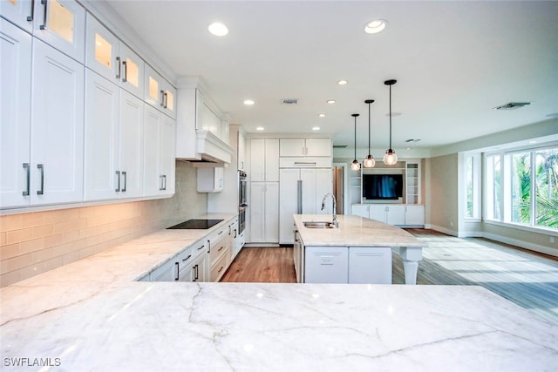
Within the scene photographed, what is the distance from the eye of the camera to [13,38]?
1.04 m

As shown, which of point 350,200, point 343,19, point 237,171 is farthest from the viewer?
point 350,200

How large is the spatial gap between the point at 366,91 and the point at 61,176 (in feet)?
10.2

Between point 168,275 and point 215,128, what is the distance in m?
2.37

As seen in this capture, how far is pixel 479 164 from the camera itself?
268 inches

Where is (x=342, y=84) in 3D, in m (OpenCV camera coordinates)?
(0.73, -1.18, 2.92)

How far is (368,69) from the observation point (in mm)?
2545

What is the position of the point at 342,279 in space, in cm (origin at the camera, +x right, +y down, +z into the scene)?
(60, 89, 241)

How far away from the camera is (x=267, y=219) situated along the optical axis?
562cm

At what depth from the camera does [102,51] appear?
5.47 feet

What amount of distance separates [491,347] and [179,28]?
2480 millimetres

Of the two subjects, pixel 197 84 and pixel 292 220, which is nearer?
pixel 197 84

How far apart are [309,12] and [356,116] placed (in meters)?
2.78

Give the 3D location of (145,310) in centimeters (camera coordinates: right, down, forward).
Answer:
(-54, 50, 102)

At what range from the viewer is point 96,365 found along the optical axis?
71cm

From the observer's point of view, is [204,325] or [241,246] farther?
[241,246]

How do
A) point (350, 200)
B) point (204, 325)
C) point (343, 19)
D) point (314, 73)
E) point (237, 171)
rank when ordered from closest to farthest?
point (204, 325), point (343, 19), point (314, 73), point (237, 171), point (350, 200)

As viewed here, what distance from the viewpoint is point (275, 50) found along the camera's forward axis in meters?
2.20

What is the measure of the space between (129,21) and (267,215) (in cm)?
430

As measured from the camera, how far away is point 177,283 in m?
1.29

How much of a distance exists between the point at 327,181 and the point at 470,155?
4326mm

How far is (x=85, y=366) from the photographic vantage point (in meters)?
0.71

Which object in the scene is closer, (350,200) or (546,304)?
(546,304)
